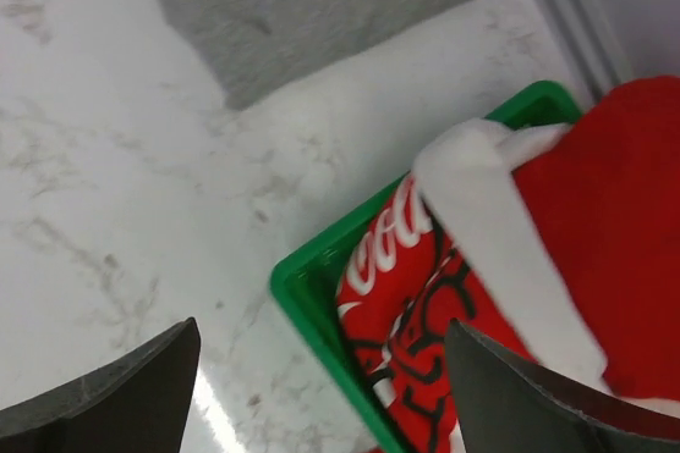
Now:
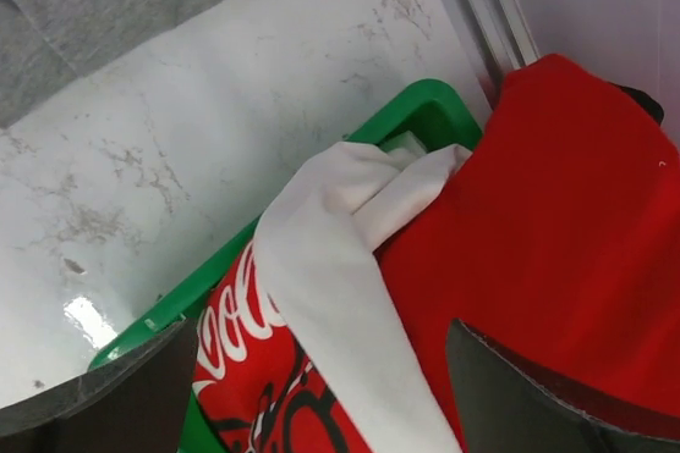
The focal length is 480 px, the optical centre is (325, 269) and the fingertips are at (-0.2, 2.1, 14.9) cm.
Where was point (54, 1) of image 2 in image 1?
[291, 28]
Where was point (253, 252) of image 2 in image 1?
[414, 173]
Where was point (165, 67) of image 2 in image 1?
[349, 80]
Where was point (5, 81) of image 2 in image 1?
[249, 77]
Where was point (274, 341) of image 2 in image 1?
[419, 248]
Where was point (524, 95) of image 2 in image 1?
[621, 97]
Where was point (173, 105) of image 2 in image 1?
[349, 106]
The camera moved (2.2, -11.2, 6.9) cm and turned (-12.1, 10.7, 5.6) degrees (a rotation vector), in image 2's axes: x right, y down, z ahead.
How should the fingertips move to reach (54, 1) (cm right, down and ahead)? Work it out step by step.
Same point in image 1: (291, 28)
Lens distortion: small
Corrected for the turn = (291, 28) rotated by (12.1, -10.7, -5.6) degrees = (152, -120)
Parallax in y = -120 - 1 = -121 px
Pixels from centre = -120 - 269 = -389 px
Depth = (focal length * move down - pixels from centre * move ahead) / parallax = (480 * (-11.2) - (-389) * 6.9) / (-121) = (-5376 - (-2684.1)) / (-121) = -2691.9 / (-121) = 22.2 cm
Right of the camera ≈ -12.7 cm
Down from the camera ≈ -12.6 cm
Offset = (right, down, depth) - fingertips = (-12.7, -12.6, 22.2) - (-0.2, 2.1, 14.9) = (-12.5, -14.7, 7.3) cm
Between the fingers? no
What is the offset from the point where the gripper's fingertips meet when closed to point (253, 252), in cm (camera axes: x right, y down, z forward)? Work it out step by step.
Same point in image 1: (414, 173)
Lens distortion: small
Corrected for the turn = (414, 173) rotated by (12.1, -10.7, -5.6) degrees = (311, 59)
Parallax in y = 59 - 252 = -193 px
Pixels from centre = 59 - 269 = -210 px
Depth = (focal length * move down - pixels from centre * move ahead) / parallax = (480 * (-11.2) - (-210) * 6.9) / (-193) = (-5376 - (-1449)) / (-193) = -3927 / (-193) = 20.3 cm
Right of the camera = (x - centre x) * depth / focal length = (253 - 325) * 20.3 / 480 = -3.0 cm
Down from the camera = (y - centre y) * depth / focal length = (252 - 269) * 20.3 / 480 = -0.7 cm
Offset = (right, down, depth) - fingertips = (-3.0, -0.7, 20.3) - (-0.2, 2.1, 14.9) = (-2.8, -2.8, 5.4) cm
Between the fingers? no
